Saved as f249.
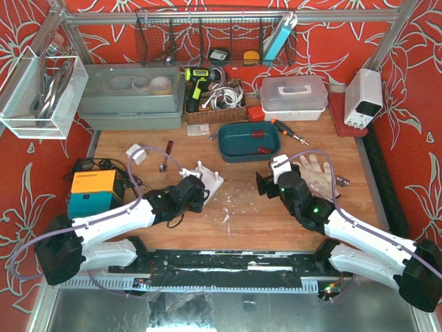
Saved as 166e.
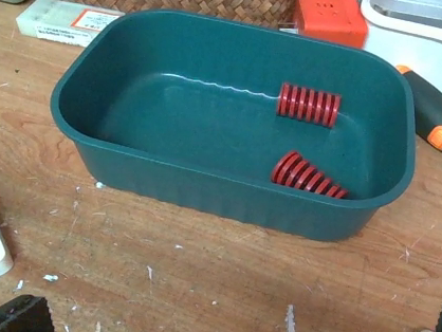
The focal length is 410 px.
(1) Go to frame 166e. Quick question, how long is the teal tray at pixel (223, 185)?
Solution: approximately 0.244 metres
